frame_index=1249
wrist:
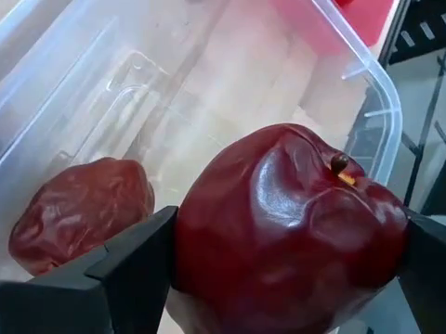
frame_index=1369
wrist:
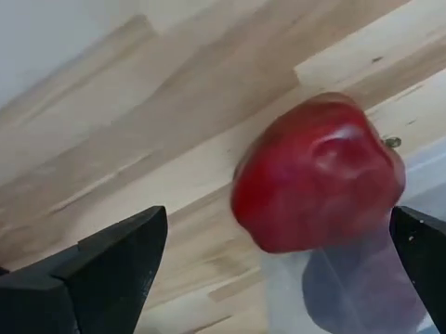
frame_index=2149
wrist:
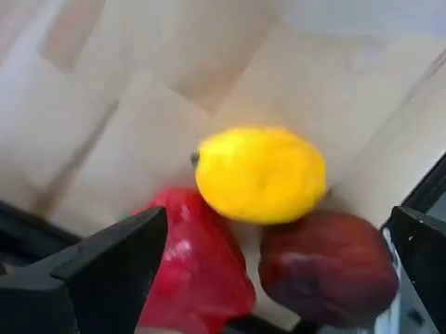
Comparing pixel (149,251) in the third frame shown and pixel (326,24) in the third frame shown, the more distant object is pixel (326,24) in the third frame shown.
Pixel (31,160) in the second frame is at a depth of 17.1 centimeters.
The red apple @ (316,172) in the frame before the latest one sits 11.9 centimeters from the camera.
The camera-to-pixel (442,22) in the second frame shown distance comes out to 14.1 centimeters.
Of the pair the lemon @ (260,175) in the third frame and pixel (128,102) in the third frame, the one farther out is pixel (128,102) in the third frame.
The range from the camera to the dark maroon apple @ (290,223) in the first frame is 7.5 centimeters.
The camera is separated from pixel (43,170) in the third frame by 17.9 centimeters.
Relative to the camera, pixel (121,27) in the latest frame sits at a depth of 15.5 centimeters.
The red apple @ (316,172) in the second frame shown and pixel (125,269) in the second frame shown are 7.8 centimeters apart.
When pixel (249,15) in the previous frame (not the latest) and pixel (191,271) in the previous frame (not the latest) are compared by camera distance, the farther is pixel (191,271) in the previous frame (not the latest).
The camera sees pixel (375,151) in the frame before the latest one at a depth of 11.6 centimeters.
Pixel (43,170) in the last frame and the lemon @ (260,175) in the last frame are 12.3 centimeters apart.
